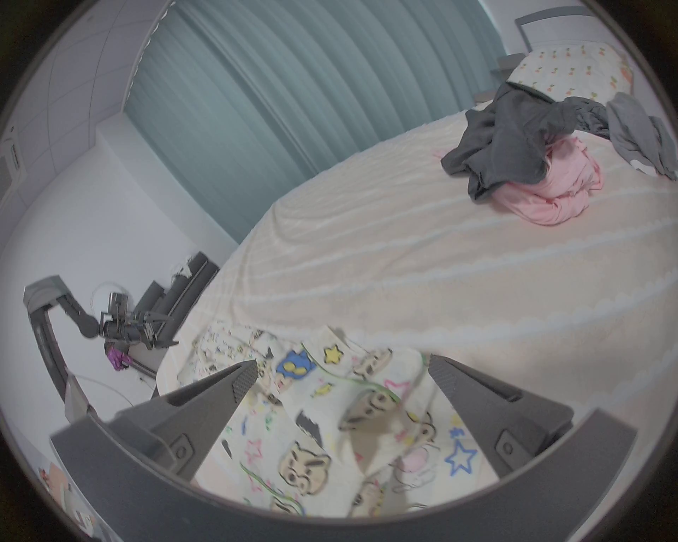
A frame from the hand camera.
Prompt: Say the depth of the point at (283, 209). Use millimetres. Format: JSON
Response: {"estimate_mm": 969}

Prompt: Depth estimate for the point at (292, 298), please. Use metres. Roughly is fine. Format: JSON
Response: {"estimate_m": 0.34}

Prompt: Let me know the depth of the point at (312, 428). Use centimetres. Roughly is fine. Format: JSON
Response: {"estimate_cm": 11}

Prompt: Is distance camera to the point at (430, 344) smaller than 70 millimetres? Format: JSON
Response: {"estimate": false}

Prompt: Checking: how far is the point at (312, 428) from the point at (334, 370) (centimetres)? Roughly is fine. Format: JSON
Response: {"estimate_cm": 7}

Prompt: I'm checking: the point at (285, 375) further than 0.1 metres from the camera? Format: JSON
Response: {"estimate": true}

